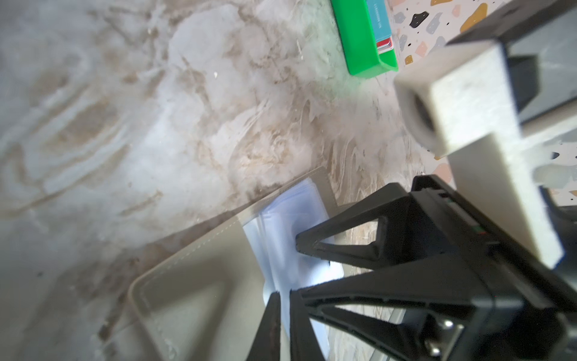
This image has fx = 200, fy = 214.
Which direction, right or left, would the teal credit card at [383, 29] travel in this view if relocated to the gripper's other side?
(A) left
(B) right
(A) left
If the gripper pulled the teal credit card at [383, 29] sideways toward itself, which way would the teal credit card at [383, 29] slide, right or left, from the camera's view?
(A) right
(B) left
(B) left
